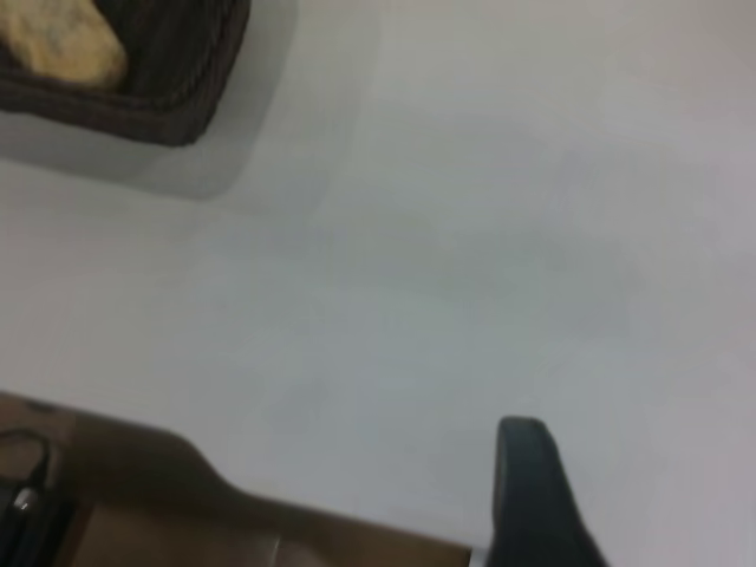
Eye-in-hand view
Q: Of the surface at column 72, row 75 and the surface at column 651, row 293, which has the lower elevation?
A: The surface at column 651, row 293 is lower.
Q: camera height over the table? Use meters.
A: It's 0.447 m up.
